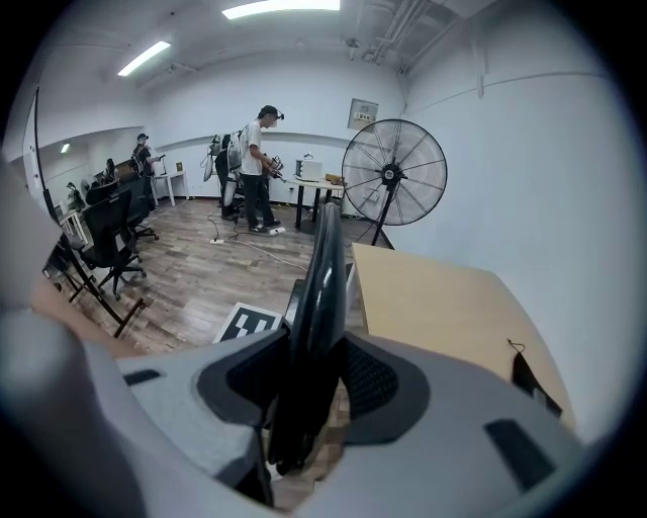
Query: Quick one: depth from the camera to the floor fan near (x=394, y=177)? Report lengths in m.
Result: 0.94
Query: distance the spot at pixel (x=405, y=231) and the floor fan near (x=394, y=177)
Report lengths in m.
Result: 1.20
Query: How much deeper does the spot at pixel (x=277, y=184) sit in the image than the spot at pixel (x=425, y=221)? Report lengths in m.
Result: 1.49
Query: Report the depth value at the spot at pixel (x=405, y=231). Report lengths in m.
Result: 1.90
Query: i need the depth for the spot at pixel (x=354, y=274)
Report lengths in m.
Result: 0.65
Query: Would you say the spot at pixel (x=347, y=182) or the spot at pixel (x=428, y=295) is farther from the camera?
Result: spot at pixel (x=347, y=182)
